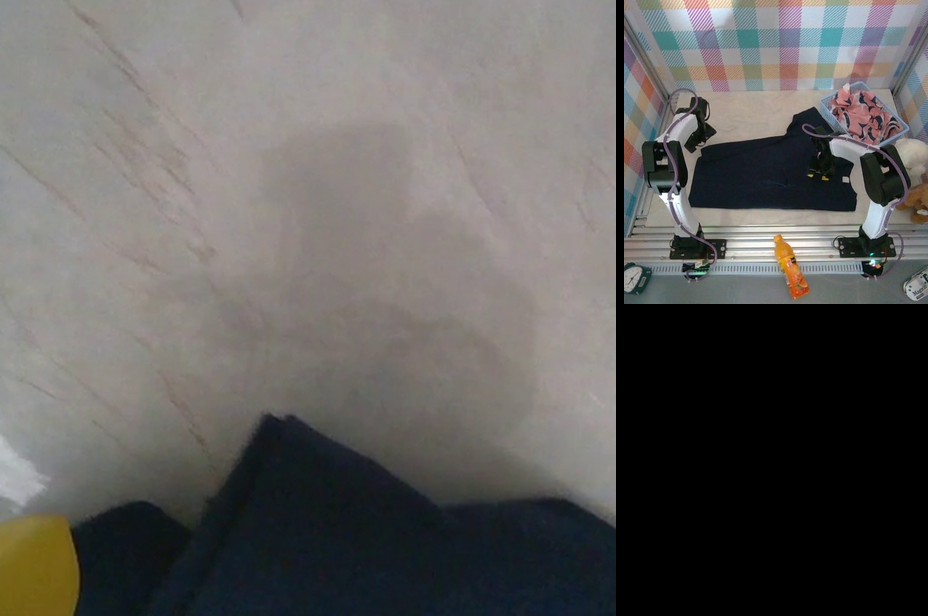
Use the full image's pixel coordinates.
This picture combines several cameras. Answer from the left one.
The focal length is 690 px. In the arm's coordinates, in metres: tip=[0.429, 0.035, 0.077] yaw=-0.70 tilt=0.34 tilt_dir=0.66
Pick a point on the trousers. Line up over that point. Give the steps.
Trousers: pixel (333, 572)
Spot straight below the gripper: (340, 427)
Offset right in the image ≈ -0.002 m
Offset up in the image ≈ -0.033 m
Image right, in the arm's axes = (cos(yaw), sin(yaw)) = (cos(-0.70), sin(-0.70)) = (0.765, -0.644)
Image up, in the arm's axes = (-sin(yaw), cos(yaw)) = (0.644, 0.765)
Move = offset right · image right + offset up · image up = -0.002 · (0.765, -0.644) + (-0.033) · (0.644, 0.765) = (-0.023, -0.024) m
Target = tip + move = (0.429, 0.035) + (-0.023, -0.024) = (0.406, 0.011) m
Length of the move = √((-0.023)² + (-0.024)²) = 0.033 m
Lined up before moving (within 0.02 m)? 0.033 ≥ 0.02, so no
